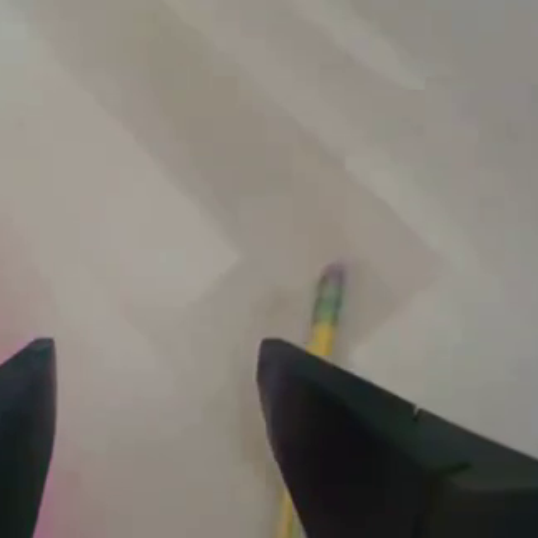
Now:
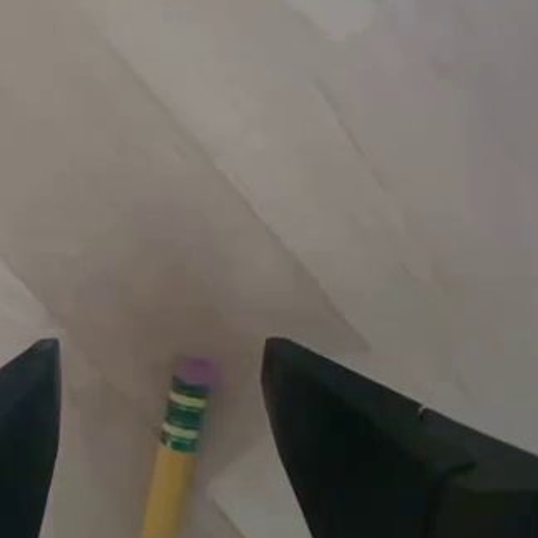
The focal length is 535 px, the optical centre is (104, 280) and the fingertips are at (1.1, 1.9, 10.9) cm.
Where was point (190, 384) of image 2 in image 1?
[331, 282]
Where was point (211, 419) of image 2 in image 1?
[347, 306]
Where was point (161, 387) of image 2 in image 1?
[313, 285]
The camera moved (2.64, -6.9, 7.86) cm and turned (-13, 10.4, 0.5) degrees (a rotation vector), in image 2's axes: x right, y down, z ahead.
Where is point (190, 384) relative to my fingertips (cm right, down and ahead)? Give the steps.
Same point in image 1: (331, 282)
Lens distortion: small
Without the rotation = (331, 282) rotated by (13, -10.4, -0.5) degrees = (227, 160)
Shift in y = 160 − 384 = -224 px
Pixels from centre = 160 − 280 = -120 px
Depth = (focal length × move down − pixels from centre × move ahead) / shift = (535 × (-6.9) − (-120) × 7.86) / (-224) = (-3691.5 − (-943.2)) / (-224) = -2748.3 / (-224) = 12.3 cm
Right of the camera = (x − centre x) × depth / focal length = (190 − 104) × 12.3 / 535 = 2.0 cm
Down from the camera = (y − centre y) × depth / focal length = (384 − 280) × 12.3 / 535 = 2.4 cm
From the fingertips = (right, down, depth) − fingertips = (2.0, 2.4, 12.3) − (1.1, 1.9, 10.9) = (0.9, 0.5, 1.4) cm
Is that point where the fingertips would close? maybe
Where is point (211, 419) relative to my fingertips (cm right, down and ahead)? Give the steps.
Same point in image 1: (347, 306)
Lens distortion: small
Without the rotation = (347, 306) rotated by (13, -10.4, -0.5) degrees = (240, 184)
Shift in y = 184 − 419 = -235 px
Pixels from centre = 184 − 280 = -96 px
Depth = (focal length × move down − pixels from centre × move ahead) / shift = (535 × (-6.9) − (-96) × 7.86) / (-235) = (-3691.5 − (-754.56)) / (-235) = -2936.94 / (-235) = 12.5 cm
Right of the camera = (x − centre x) × depth / focal length = (211 − 104) × 12.5 / 535 = 2.5 cm
Down from the camera = (y − centre y) × depth / focal length = (419 − 280) × 12.5 / 535 = 3.2 cm
From the fingertips = (right, down, depth) − fingertips = (2.5, 3.2, 12.5) − (1.1, 1.9, 10.9) = (1.4, 1.3, 1.6) cm
Is that point where the fingertips would close? no
